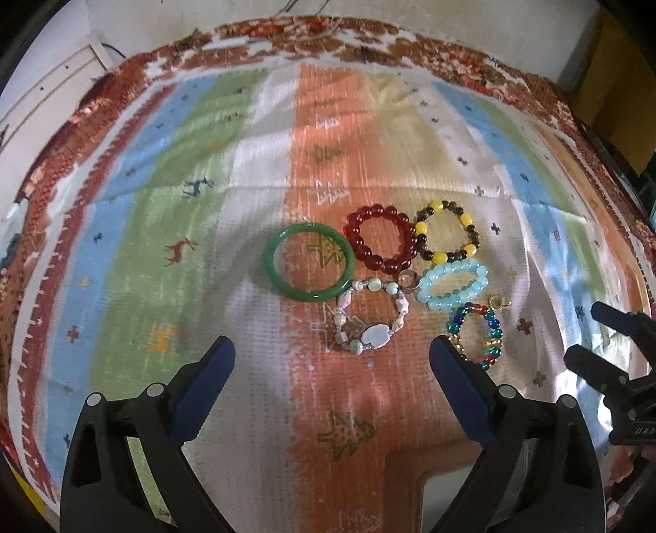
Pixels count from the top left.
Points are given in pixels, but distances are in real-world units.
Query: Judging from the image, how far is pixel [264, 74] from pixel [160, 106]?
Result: 218 mm
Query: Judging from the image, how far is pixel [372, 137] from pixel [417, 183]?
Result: 95 mm
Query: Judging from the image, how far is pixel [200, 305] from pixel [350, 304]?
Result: 119 mm
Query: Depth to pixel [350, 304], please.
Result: 193 mm
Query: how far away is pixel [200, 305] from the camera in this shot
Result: 177 mm
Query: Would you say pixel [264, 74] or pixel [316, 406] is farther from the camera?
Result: Pixel [264, 74]
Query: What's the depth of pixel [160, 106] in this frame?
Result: 328 mm
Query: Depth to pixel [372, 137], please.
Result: 296 mm
